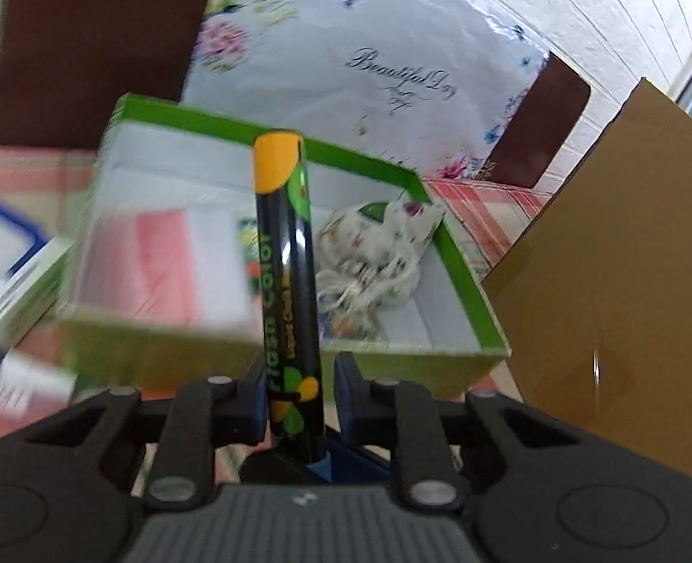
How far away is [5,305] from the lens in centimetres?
17.4

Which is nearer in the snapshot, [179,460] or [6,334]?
[179,460]

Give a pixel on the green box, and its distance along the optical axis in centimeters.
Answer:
(456,256), 34.8 centimeters

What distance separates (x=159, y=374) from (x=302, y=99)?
0.305 metres

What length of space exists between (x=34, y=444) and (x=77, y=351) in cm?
13.3

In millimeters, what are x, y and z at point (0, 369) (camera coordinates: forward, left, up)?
(170, 173, -48)

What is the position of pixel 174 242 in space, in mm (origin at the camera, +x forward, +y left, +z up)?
(256, 105, 24)

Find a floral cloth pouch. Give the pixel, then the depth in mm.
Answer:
(382, 250), 305 mm

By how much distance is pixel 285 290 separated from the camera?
0.125m

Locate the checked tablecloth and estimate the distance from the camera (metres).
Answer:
[485,209], 0.586 metres

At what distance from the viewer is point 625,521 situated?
5.0 centimetres

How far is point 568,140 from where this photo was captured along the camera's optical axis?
74.2 cm

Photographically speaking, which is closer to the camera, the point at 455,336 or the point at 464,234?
the point at 455,336

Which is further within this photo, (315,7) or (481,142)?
(481,142)

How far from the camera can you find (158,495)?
5.8cm

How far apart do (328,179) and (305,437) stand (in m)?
0.292

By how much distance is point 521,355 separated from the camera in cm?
37.4

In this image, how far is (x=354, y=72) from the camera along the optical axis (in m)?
0.405

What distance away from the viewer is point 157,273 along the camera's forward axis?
23.7cm

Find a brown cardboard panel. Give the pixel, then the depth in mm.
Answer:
(639, 256), 280 mm

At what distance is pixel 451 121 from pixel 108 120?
40.8 centimetres
